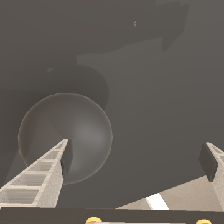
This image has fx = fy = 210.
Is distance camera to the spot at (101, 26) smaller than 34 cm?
Yes.
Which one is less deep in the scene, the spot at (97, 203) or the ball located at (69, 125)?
The ball located at (69, 125).
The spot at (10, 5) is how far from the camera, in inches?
Approximately 5.1 in.
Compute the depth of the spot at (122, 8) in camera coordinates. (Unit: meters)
Approximately 0.154 m.
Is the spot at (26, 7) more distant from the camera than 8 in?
No.
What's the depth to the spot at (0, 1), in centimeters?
Approximately 12.6 cm.
